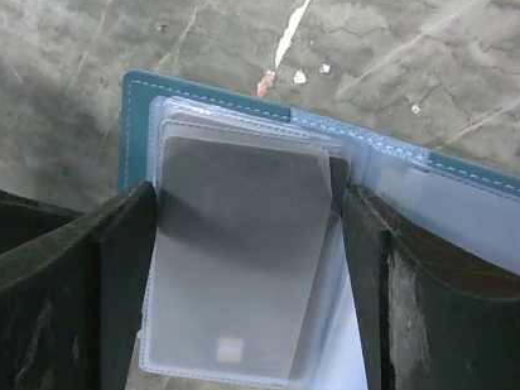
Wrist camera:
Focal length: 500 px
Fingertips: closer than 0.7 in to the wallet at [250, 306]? no
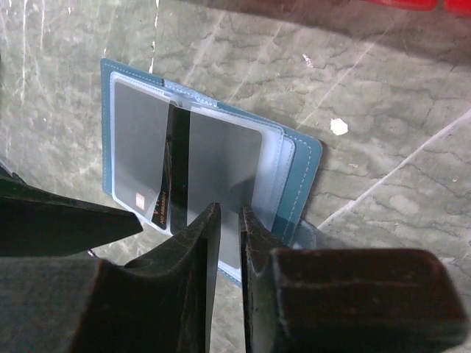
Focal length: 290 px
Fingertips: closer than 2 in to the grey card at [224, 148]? yes
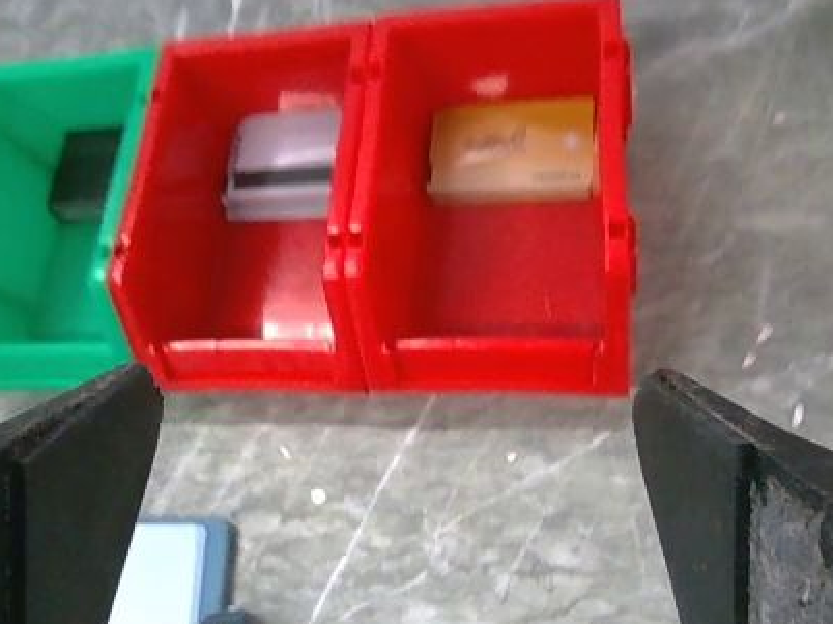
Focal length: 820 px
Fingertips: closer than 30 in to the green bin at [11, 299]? yes
